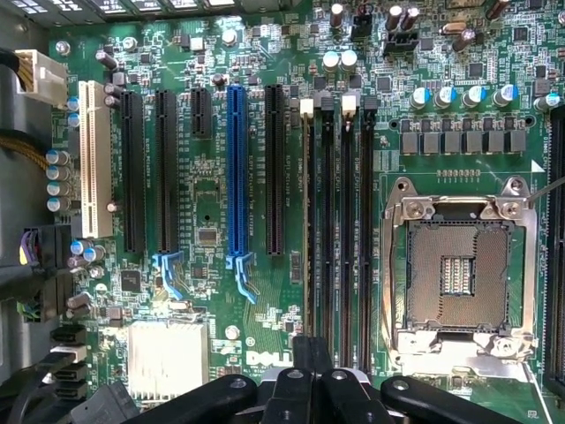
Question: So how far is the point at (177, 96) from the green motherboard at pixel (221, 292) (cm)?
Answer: Approx. 11.5 centimeters.

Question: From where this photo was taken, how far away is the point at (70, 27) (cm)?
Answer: Approx. 20.2 centimeters.

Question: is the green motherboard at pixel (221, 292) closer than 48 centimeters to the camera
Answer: Yes.

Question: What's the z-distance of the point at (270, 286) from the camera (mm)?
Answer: Approx. 195 millimeters.

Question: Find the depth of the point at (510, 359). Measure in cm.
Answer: Approx. 17.6 centimeters.

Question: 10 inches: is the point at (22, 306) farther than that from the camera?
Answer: No.

